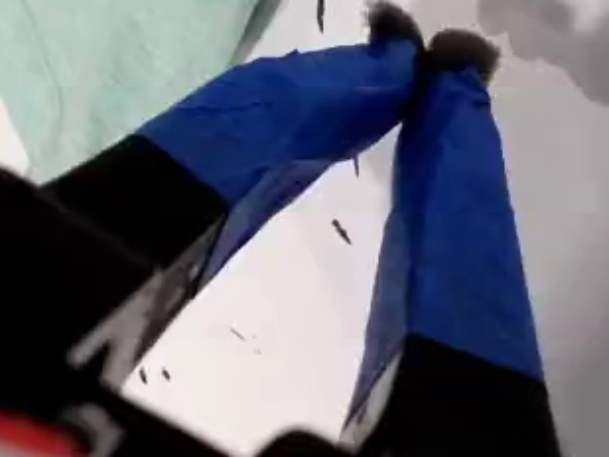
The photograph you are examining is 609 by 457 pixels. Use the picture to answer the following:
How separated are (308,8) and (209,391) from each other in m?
0.11

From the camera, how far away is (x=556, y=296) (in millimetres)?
191

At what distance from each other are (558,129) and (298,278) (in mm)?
81

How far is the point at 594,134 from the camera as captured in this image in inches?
6.94

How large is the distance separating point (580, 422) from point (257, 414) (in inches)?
3.64

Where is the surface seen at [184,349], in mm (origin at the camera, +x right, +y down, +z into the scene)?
(-32, 32, 270)

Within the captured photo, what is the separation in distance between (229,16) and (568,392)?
11.4cm

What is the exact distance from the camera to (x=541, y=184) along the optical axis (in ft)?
0.61

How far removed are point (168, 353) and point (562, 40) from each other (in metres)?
0.15

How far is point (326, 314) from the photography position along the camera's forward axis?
23.3 centimetres

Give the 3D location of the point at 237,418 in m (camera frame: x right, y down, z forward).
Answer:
(-0.017, 0.050, 0.263)

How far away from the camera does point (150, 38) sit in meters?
0.24

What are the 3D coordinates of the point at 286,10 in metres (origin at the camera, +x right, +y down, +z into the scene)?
(-0.004, -0.050, 0.218)

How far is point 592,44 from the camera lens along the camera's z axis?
17.2 centimetres

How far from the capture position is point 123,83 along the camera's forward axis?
0.26 meters

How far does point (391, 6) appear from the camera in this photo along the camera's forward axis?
0.20m

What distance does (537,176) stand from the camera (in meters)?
0.19

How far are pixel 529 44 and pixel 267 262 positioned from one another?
0.09 m
